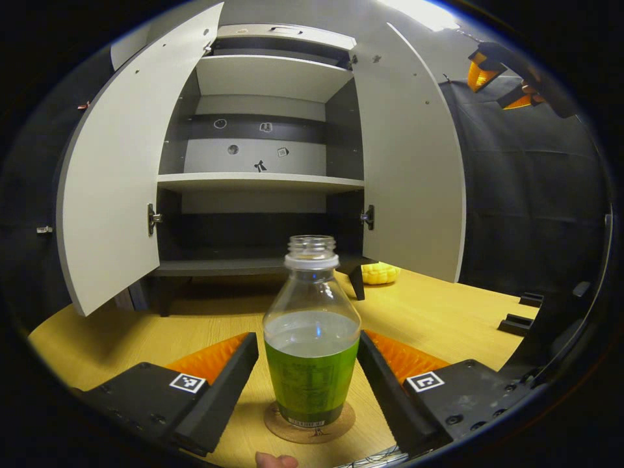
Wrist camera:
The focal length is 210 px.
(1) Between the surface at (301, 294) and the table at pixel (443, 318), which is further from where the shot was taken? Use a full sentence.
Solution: Of the table at pixel (443, 318) and the surface at (301, 294), the more remote from the camera is the table at pixel (443, 318).
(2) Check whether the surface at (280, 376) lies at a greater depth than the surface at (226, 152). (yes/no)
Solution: No
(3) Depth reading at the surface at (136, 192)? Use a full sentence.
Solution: The surface at (136, 192) lies at roughly 0.239 m from the camera.
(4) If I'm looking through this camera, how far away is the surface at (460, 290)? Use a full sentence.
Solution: Measured from the camera, the surface at (460, 290) is 0.528 m away.
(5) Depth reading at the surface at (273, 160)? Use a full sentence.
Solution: The surface at (273, 160) is at a depth of 0.675 m.
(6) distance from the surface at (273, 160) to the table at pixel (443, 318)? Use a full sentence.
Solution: Measured in 3D, the distance from the surface at (273, 160) to the table at pixel (443, 318) is 0.740 m.
